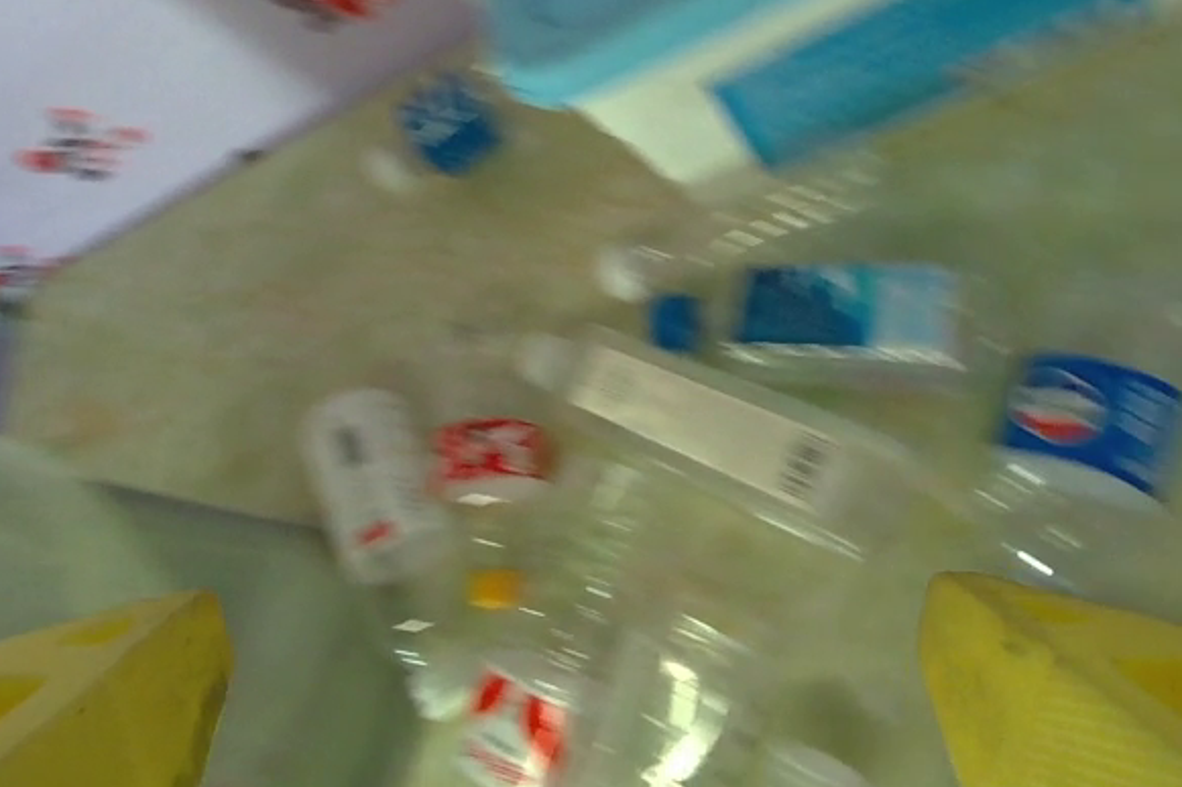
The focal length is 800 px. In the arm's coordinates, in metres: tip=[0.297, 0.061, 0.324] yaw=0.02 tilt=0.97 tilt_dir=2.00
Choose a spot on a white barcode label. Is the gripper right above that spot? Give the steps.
White barcode label: at (747, 442)
Where the gripper would land: (937, 649)
Offset right in the picture ≈ -0.053 m
Offset up in the picture ≈ 0.086 m
Picture right, in the arm's axes = (cos(yaw), sin(yaw)) = (cos(0.02), sin(0.02)) = (1.000, 0.020)
Picture up, in the arm's axes = (-sin(yaw), cos(yaw)) = (-0.020, 1.000)
Move = offset right * picture right + offset up * picture up = -0.053 * (1.000, 0.020) + 0.086 * (-0.020, 1.000) = (-0.055, 0.085) m
Target = tip + move = (0.297, 0.061) + (-0.055, 0.085) = (0.242, 0.146) m
Length of the move = sqrt((-0.055)^2 + 0.085^2) = 0.101 m
Lined up (within 0.02 m)? 0.101 >= 0.02, so no
